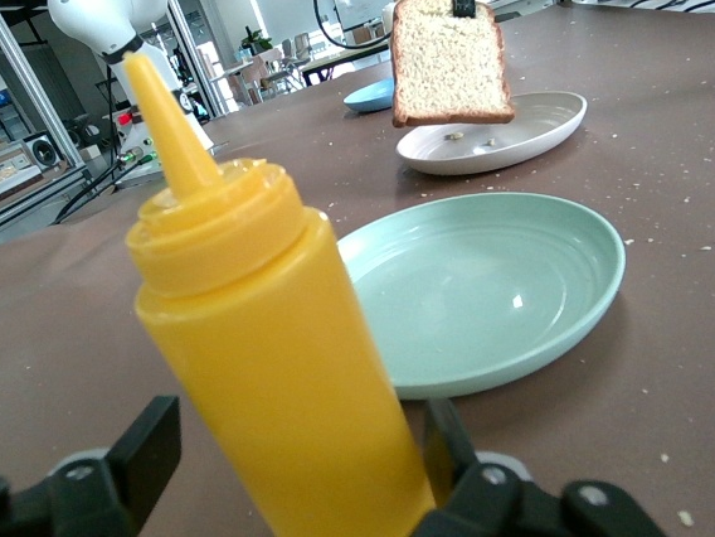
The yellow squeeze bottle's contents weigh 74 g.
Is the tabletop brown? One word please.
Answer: Yes
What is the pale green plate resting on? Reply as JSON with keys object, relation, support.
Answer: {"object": "pale green plate", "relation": "on", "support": "brown table"}
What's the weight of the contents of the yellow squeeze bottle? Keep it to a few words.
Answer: 74 g
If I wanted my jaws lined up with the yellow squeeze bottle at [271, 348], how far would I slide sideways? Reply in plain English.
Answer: Just about 0.3 centimeters to the left.
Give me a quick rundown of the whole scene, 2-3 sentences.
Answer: A yellow squeeze bottle is up close near the black gripper fingers, with a pale green plate behind it on a brown table scattered with crumbs. Further back, a slice of bread is held up by a black gripper near a white plate, and there's a blue dish beyond. The background shows a white robot arm, metal framing, and some tables and chairs.
